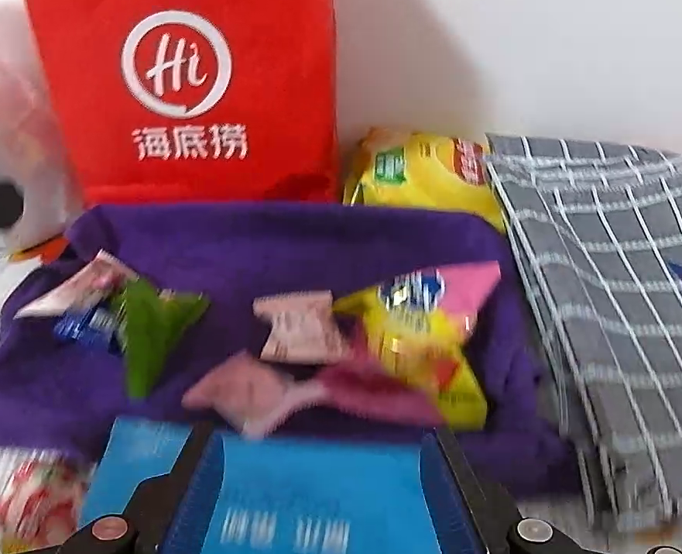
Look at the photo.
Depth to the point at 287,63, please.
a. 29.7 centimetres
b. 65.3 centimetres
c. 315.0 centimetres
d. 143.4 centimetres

a

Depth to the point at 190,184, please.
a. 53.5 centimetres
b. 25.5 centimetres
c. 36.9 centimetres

c

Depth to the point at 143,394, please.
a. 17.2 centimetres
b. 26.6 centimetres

b

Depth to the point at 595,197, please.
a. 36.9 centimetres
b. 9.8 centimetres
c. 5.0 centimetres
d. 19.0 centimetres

a

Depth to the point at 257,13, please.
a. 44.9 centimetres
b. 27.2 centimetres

b

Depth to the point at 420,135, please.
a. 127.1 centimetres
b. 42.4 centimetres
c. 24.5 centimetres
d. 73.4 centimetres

b

